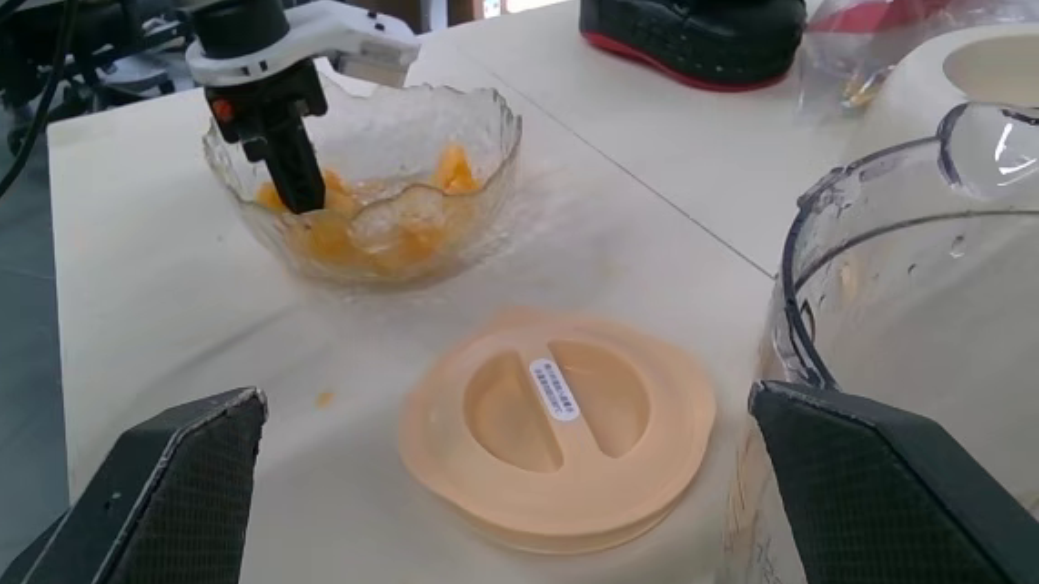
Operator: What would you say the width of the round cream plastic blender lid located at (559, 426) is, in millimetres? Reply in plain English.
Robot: The round cream plastic blender lid located at (559, 426) measures 124 mm across.
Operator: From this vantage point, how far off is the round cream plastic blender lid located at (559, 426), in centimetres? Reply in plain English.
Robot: The round cream plastic blender lid located at (559, 426) appears at a camera distance of 30.0 cm.
